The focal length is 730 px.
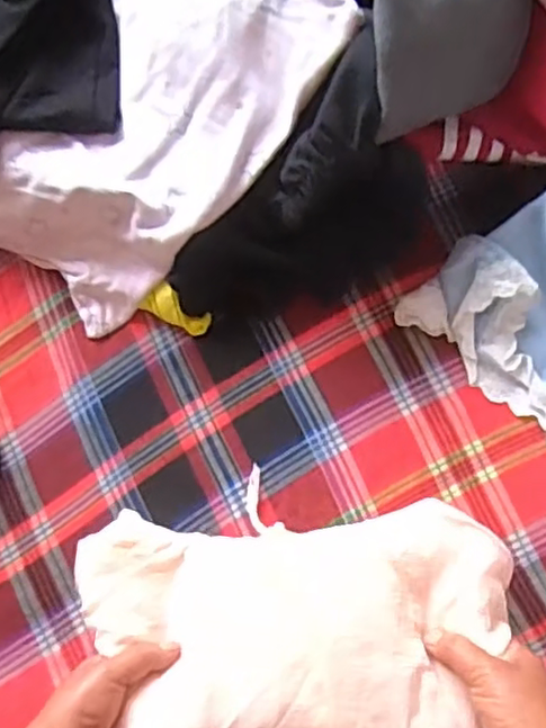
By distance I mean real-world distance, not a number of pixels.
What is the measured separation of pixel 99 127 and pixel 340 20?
190mm

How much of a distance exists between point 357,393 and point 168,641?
0.785ft

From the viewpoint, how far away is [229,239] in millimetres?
590

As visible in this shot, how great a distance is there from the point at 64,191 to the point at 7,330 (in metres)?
0.12

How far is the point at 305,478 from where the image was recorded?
565 millimetres

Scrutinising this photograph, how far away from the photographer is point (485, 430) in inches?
22.44

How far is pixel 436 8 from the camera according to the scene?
20.07 inches

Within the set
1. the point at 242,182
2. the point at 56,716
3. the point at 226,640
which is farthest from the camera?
the point at 242,182

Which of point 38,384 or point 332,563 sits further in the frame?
point 38,384

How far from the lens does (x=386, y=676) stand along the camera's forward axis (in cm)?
45.9

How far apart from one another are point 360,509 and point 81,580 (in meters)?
0.22

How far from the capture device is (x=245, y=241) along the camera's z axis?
23.30 inches

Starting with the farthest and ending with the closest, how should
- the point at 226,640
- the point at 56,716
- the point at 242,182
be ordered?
the point at 242,182
the point at 226,640
the point at 56,716

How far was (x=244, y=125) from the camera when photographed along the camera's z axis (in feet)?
1.84

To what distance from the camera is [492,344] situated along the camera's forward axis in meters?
0.58

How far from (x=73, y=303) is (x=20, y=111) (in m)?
0.14

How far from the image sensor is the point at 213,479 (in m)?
0.57

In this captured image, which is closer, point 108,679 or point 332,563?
point 108,679

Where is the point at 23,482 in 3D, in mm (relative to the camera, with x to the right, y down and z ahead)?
(-200, 95, 576)

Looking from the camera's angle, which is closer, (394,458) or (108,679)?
(108,679)

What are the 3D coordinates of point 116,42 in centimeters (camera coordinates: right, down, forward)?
(-11.9, -24.0, 59.2)

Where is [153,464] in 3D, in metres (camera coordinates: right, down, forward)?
(-0.095, 0.080, 0.577)

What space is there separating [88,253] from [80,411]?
0.12 metres
